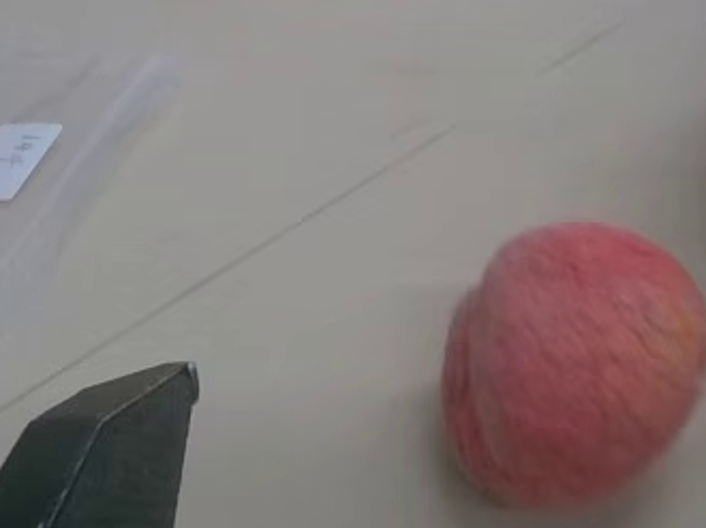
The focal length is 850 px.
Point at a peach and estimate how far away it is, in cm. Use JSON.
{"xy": [578, 362], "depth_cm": 17.2}
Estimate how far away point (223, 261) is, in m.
0.264
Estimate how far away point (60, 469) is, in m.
0.068
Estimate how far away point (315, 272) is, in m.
0.258
